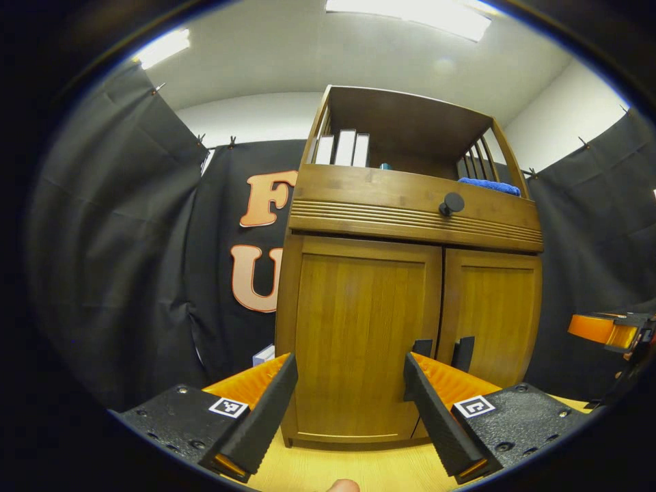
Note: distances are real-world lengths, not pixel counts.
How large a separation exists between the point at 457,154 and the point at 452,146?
0.169 feet

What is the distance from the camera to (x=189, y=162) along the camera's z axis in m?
0.811

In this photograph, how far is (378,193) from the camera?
331mm

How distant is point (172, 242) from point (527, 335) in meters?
1.127

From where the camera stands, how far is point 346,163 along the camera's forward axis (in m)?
0.424

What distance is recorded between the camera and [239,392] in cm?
8.0

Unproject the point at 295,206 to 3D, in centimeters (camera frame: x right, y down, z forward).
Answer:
(-5.1, -6.9, 33.2)

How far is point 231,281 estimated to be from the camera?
0.798 m

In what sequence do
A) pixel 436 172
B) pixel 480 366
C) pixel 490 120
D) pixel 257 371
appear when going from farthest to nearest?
pixel 436 172 > pixel 490 120 > pixel 480 366 > pixel 257 371

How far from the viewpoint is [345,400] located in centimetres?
28.2

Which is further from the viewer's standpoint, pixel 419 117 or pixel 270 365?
pixel 419 117

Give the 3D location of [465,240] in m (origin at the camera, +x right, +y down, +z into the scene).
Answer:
(0.221, -0.012, 0.304)

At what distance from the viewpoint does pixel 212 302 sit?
776 mm

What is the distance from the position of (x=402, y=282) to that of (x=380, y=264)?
0.046 metres

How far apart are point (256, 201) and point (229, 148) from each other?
41.3cm

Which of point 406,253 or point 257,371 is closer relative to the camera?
point 257,371

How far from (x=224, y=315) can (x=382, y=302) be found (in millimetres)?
729

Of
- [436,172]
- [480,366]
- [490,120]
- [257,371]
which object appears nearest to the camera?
[257,371]

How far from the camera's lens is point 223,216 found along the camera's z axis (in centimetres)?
84.1

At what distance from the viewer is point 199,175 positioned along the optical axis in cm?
87.1

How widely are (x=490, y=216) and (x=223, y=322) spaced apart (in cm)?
95.9

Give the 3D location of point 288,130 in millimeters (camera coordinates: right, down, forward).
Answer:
(-228, -689, 993)

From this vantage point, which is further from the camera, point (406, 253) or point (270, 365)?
point (406, 253)
